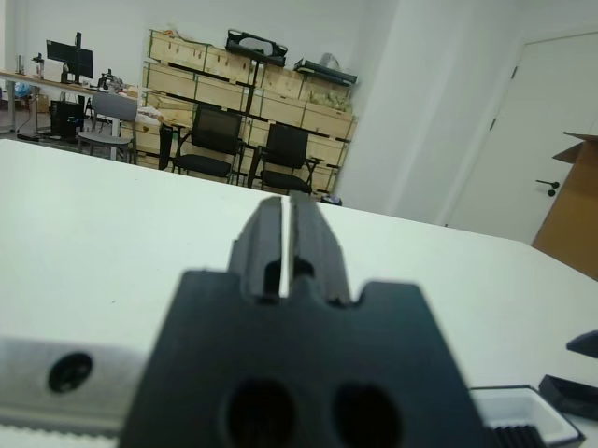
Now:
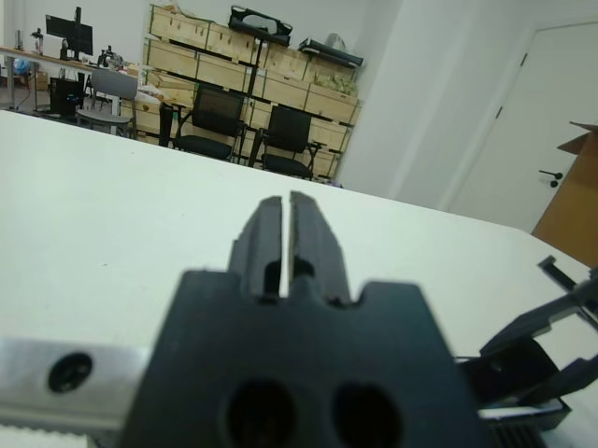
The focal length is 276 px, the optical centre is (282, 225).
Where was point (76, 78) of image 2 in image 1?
[76, 101]
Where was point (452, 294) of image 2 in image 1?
[460, 317]
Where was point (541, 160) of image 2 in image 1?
[537, 169]
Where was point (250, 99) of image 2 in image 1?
[248, 118]
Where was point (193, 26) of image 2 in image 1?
[192, 49]
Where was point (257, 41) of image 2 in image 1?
[253, 62]
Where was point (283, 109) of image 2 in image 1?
[281, 127]
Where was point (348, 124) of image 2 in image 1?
[345, 140]
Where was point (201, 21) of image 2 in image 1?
[199, 44]
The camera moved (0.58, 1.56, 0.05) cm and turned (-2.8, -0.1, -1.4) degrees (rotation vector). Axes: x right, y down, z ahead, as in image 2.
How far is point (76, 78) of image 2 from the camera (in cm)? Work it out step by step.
Match in image 1: (76, 101)
Lens distortion: small
With the camera's turn undone = (76, 101) rotated by (2.8, 0.1, 1.4) degrees = (75, 79)
Parallax in x = 75 − 76 = -1 px, too small to triangulate
Estimated depth ≈ 290.6 cm
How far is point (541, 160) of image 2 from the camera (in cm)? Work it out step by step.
Match in image 1: (537, 169)
Lens distortion: small
With the camera's turn undone = (537, 169) rotated by (2.8, 0.1, 1.4) degrees = (542, 161)
Parallax in x = 542 − 541 = 1 px, too small to triangulate
Estimated depth ≈ 198.2 cm
